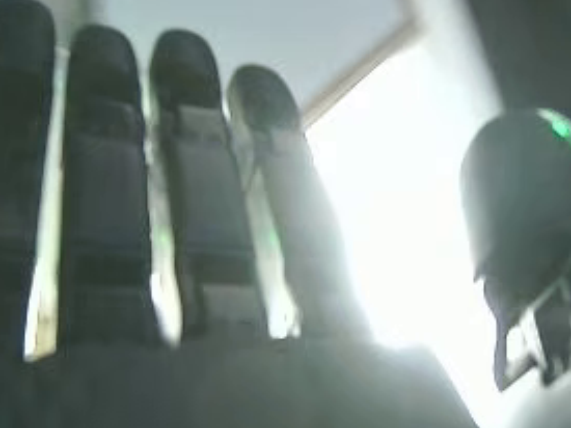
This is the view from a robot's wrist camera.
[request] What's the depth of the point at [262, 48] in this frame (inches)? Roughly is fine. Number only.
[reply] 12
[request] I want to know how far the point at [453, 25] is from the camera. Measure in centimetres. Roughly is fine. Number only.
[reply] 74
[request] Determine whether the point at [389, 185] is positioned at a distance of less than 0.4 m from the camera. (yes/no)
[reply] No.
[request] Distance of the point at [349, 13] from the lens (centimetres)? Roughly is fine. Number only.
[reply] 36
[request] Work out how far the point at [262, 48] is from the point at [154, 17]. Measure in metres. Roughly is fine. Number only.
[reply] 0.06
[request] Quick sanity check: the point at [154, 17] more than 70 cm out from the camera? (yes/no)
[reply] No.
